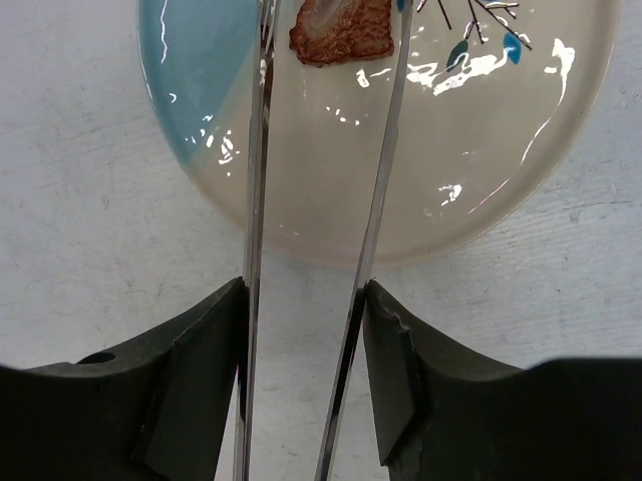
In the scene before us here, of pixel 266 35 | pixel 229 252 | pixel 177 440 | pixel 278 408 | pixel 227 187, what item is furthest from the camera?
pixel 278 408

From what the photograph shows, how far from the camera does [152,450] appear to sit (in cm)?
6.8

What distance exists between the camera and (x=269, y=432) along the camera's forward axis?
26.7 cm

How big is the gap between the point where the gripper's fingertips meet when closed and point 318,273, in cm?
7.5

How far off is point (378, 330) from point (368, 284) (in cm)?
3.3

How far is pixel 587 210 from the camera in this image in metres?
0.188

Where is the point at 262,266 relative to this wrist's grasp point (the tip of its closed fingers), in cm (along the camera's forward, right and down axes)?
(8.0, -2.8, -0.5)

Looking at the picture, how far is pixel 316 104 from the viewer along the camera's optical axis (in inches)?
7.47

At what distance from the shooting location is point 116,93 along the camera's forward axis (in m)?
0.214

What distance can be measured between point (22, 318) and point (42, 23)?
0.194 meters

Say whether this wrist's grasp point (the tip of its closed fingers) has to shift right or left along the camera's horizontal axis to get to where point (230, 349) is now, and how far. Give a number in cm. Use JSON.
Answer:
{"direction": "left", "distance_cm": 2.1}

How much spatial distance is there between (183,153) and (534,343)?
215 mm

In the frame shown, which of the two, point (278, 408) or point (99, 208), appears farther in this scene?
point (278, 408)

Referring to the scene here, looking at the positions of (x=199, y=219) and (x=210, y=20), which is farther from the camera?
(x=199, y=219)

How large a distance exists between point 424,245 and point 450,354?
0.123m

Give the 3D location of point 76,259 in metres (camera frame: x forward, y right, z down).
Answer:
(0.252, -0.158, 0.008)

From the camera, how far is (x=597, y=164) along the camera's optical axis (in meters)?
0.182

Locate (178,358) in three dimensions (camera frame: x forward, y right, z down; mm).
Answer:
(78, -29, 22)

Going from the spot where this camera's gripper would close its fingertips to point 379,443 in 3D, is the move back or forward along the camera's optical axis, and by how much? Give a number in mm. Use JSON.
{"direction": "back", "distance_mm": 39}

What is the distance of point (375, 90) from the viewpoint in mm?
183

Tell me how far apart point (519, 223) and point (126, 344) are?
0.599ft

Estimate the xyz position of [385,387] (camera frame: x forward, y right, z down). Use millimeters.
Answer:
(98, 16, 35)

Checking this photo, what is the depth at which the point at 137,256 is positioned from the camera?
9.57 inches

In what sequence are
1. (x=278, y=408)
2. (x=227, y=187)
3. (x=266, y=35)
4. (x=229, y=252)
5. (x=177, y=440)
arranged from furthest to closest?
(x=278, y=408)
(x=229, y=252)
(x=227, y=187)
(x=266, y=35)
(x=177, y=440)

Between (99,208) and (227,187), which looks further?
(99,208)

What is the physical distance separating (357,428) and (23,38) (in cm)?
30.0

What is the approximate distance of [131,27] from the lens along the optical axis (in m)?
0.202
